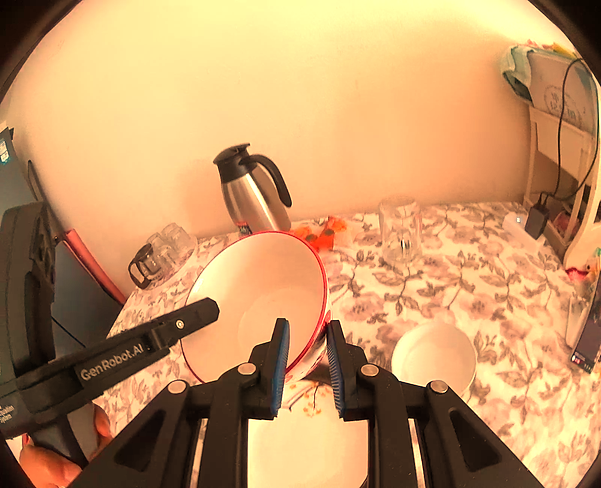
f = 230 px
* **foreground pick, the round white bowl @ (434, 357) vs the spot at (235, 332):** the spot at (235, 332)
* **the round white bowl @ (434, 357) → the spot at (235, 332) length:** 260 millimetres
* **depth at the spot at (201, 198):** 672 millimetres
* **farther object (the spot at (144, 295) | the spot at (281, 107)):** the spot at (144, 295)
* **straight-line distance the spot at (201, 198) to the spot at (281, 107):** 387 millimetres
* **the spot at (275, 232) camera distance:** 160 millimetres
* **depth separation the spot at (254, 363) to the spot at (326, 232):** 417 millimetres
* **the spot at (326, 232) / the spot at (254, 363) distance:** 437 millimetres
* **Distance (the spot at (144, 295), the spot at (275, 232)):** 721 millimetres
